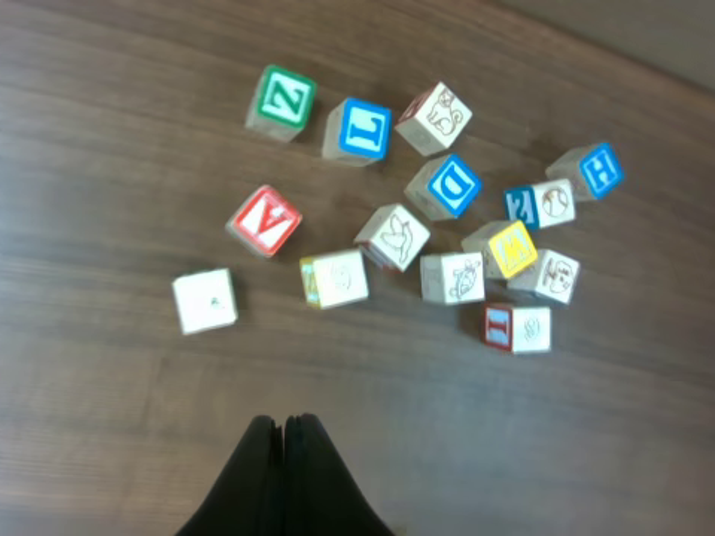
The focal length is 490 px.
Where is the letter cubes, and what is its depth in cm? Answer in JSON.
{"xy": [392, 235], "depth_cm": 29.3}
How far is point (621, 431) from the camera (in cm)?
37.8
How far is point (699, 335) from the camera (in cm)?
39.5
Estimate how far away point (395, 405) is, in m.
0.330
